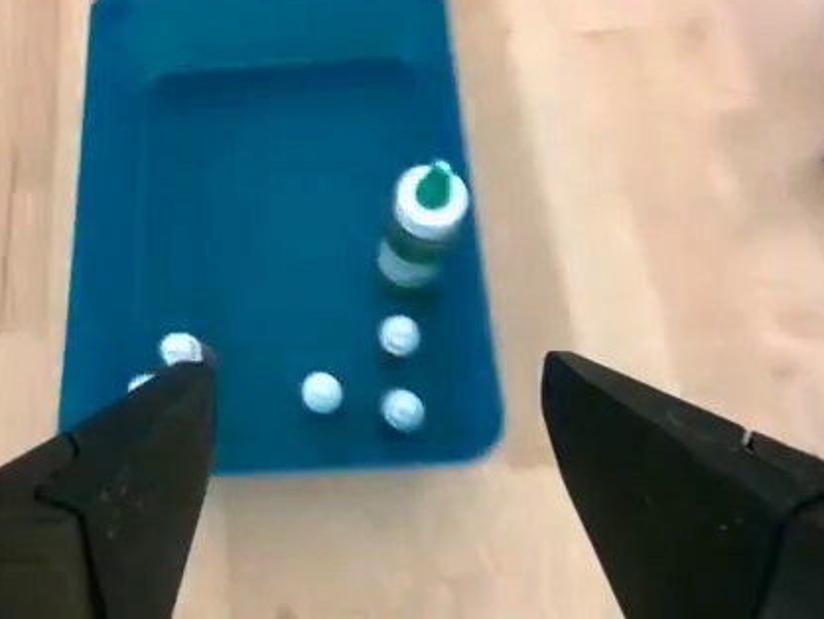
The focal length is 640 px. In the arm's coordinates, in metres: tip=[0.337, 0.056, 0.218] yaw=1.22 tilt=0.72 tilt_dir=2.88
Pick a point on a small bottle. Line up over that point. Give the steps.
Small bottle: pixel (432, 198)
Going straight down, the gripper lands at: (374, 461)
Offset right in the picture ~ 0.025 m
Offset up in the picture ~ 0.093 m
Picture right, in the arm's axes = (cos(yaw), sin(yaw)) = (cos(1.22), sin(1.22)) = (0.344, 0.939)
Picture up, in the arm's axes = (-sin(yaw), cos(yaw)) = (-0.939, 0.344)
Move = offset right * picture right + offset up * picture up = 0.025 * (0.344, 0.939) + 0.093 * (-0.939, 0.344) = (-0.079, 0.055) m
New position = tip + move = (0.337, 0.056) + (-0.079, 0.055) = (0.258, 0.111) m
Distance to move = sqrt((-0.079)**2 + 0.055**2) = 0.096 m
Already lined up (within 0.02 m)? 0.096 >= 0.02, so no
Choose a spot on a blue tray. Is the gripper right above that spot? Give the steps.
Blue tray: pixel (271, 89)
Going straight down, the gripper lands at: (374, 461)
Offset right in the picture ~ -0.058 m
Offset up in the picture ~ 0.215 m
Picture right, in the arm's axes = (cos(yaw), sin(yaw)) = (cos(1.22), sin(1.22)) = (0.344, 0.939)
Picture up, in the arm's axes = (-sin(yaw), cos(yaw)) = (-0.939, 0.344)
Move = offset right * picture right + offset up * picture up = -0.058 * (0.344, 0.939) + 0.215 * (-0.939, 0.344) = (-0.222, 0.019) m
New position = tip + move = (0.337, 0.056) + (-0.222, 0.019) = (0.115, 0.075) m
Distance to move = sqrt((-0.222)**2 + 0.019**2) = 0.223 m
Lined up (within 0.02 m)? 0.223 >= 0.02, so no
